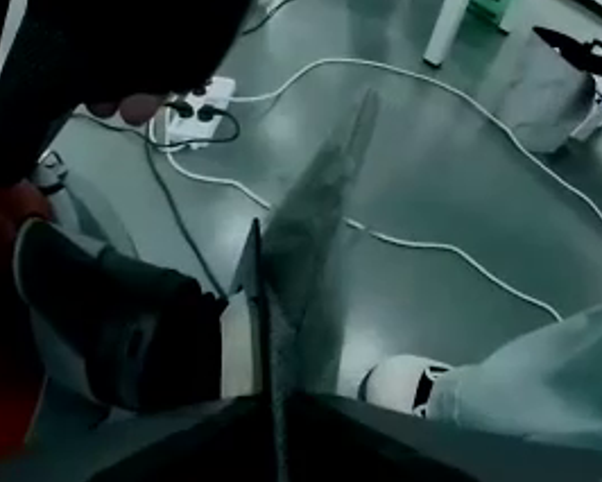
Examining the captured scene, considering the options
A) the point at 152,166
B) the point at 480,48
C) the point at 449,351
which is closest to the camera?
the point at 449,351

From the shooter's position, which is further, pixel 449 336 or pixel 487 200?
pixel 487 200

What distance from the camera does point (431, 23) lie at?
1.243 m

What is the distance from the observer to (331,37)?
1041mm

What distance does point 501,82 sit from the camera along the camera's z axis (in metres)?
1.081

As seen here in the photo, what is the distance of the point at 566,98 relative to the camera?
723 mm

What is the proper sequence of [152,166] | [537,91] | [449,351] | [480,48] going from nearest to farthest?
[449,351] → [152,166] → [537,91] → [480,48]

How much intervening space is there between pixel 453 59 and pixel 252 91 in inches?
30.75

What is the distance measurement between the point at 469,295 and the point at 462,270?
0.174ft

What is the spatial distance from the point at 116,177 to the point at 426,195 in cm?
66.9

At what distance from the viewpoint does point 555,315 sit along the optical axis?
0.629 meters

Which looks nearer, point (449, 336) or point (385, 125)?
point (449, 336)

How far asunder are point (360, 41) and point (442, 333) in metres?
0.960

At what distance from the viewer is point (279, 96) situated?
2.746ft

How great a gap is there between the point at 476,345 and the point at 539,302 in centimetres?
20.0

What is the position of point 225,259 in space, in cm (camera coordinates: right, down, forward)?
(-13.4, 3.3, 59.6)

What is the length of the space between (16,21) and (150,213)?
126.2cm

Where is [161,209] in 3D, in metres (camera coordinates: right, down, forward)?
(-0.267, -0.061, 0.623)

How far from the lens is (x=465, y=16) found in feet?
4.541

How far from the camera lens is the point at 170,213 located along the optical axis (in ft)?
2.041

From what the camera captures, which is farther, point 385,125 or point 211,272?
point 385,125

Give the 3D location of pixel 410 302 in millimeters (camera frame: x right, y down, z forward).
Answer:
(199, 111, 606)

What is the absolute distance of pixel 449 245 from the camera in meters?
0.679
